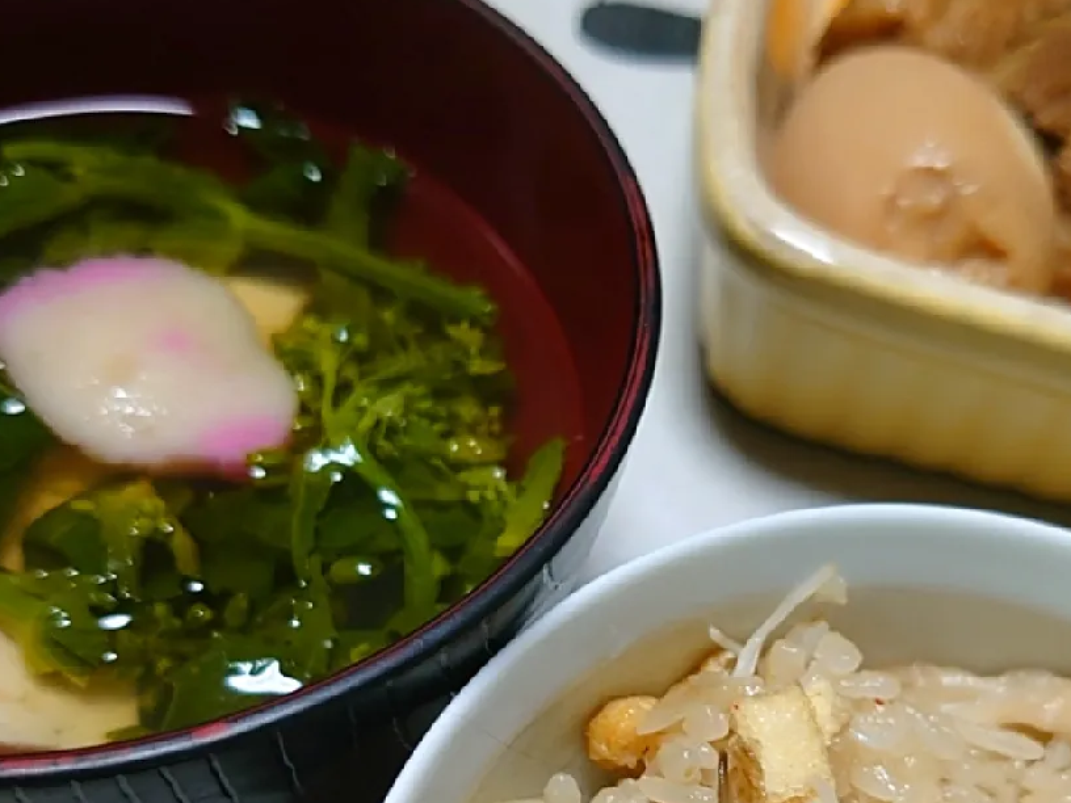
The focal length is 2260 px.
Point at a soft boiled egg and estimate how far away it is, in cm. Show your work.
Location: (919, 167)
Edge pixels: (794, 102), (1054, 240)
Size in pixels = sqrt((1054 - 794)^2 + (240 - 102)^2) = 294 px
True size ≈ 5.0 cm
Distance = focal length * true size / size in pixels = 2260 * 5.0 / 294 = 38.4 cm
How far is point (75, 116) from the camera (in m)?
0.413
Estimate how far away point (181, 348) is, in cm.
38.2
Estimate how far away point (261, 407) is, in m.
0.378
